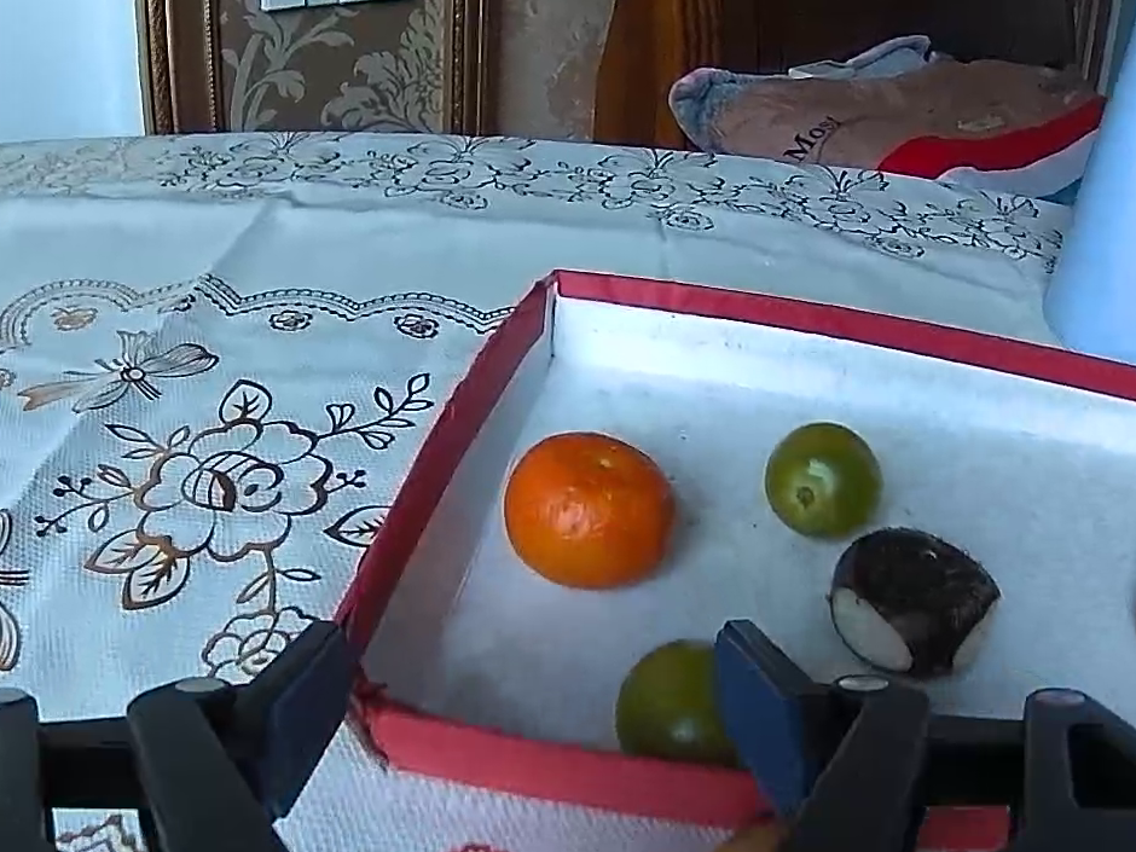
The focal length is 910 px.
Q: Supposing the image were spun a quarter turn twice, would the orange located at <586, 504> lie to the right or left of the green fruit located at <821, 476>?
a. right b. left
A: a
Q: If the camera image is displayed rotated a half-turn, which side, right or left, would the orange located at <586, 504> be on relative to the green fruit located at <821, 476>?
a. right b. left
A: a
